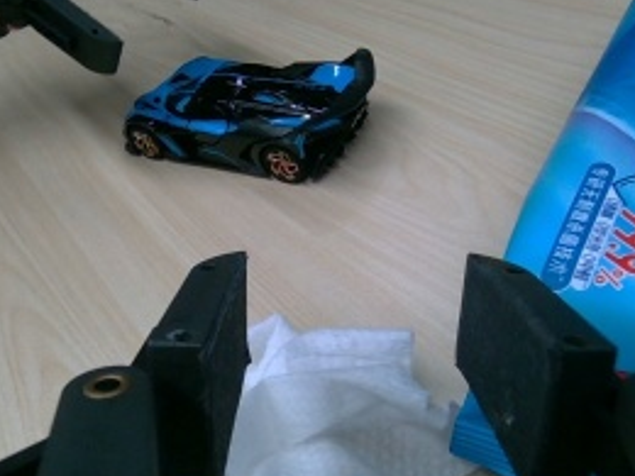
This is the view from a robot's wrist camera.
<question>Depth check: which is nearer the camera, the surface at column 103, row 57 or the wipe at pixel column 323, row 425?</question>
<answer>wipe at pixel column 323, row 425</answer>
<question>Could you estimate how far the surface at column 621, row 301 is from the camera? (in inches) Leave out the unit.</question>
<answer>4.3</answer>
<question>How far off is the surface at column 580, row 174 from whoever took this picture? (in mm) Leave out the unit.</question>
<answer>134</answer>
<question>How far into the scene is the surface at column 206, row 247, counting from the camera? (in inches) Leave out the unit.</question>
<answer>9.4</answer>
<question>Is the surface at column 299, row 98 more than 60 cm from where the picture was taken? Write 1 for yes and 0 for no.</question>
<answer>0</answer>
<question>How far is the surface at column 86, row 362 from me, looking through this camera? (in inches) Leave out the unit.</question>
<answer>8.1</answer>
